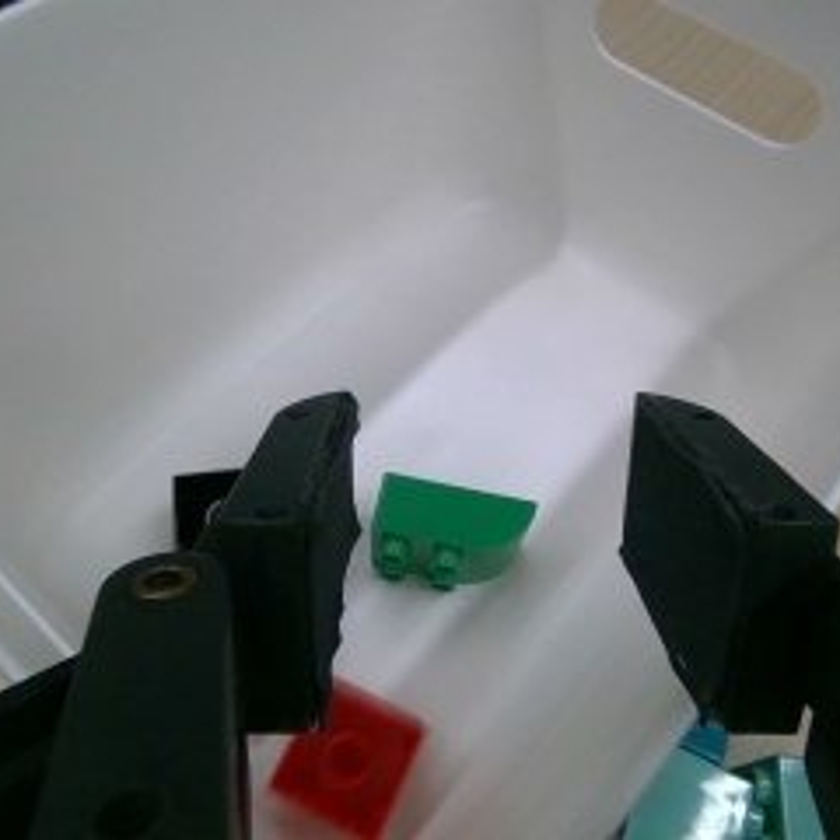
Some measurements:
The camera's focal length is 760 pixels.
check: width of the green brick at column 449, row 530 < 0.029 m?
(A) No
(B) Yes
(A) No
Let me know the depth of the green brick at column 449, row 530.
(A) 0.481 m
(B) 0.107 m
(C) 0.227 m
(C) 0.227 m
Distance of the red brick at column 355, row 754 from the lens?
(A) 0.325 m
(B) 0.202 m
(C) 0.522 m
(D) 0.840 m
(B) 0.202 m
